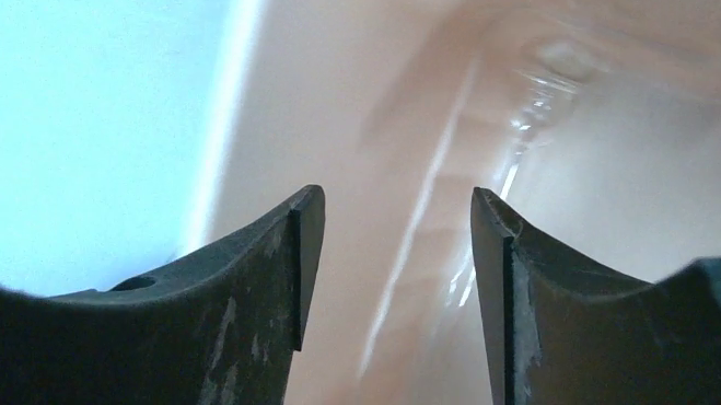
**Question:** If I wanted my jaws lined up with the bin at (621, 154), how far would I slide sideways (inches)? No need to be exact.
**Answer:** Approximately 4 inches right.

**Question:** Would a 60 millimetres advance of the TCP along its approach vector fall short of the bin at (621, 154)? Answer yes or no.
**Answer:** No

